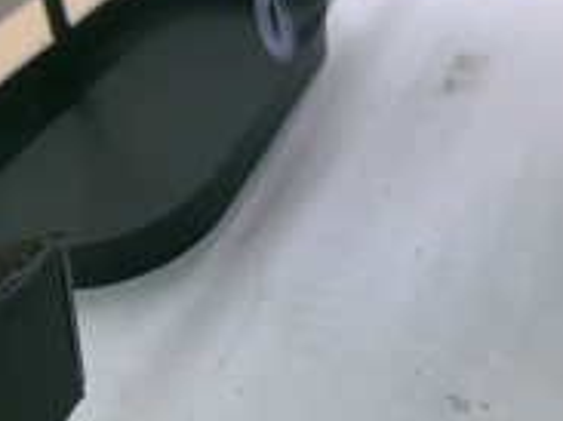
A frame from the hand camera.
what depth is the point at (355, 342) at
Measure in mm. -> Approximately 285 mm.
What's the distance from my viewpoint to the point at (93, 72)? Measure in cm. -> Approximately 44.1 cm.
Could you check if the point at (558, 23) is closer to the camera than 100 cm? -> Yes.
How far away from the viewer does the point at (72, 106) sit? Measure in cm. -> Approximately 41.8 cm.
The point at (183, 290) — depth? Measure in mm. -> Approximately 310 mm.
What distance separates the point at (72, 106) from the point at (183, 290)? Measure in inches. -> Approximately 6.6 in.
